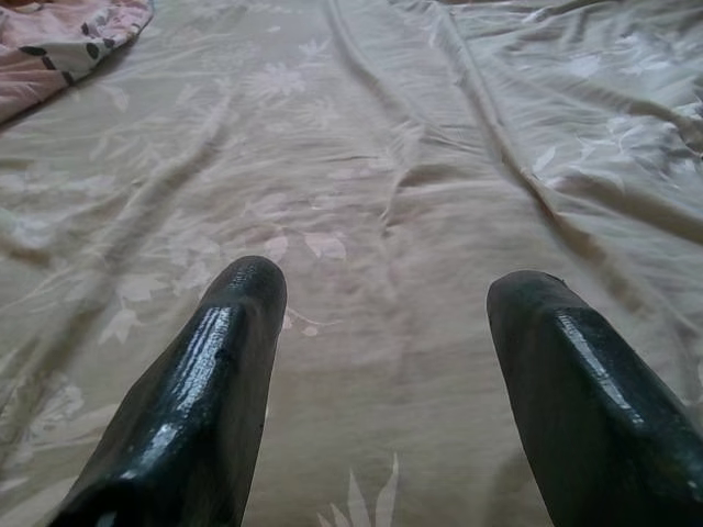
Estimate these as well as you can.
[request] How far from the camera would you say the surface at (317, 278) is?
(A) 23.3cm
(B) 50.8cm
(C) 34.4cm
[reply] (C) 34.4cm
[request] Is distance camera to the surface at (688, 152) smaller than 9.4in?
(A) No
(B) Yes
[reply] (A) No
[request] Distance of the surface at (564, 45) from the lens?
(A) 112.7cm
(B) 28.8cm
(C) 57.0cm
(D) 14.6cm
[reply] (C) 57.0cm
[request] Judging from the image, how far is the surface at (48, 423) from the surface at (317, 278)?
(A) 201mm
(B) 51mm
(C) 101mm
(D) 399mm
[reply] (A) 201mm
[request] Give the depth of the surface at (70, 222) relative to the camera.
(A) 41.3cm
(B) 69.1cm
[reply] (A) 41.3cm
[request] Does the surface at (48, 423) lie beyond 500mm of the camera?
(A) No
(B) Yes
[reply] (A) No
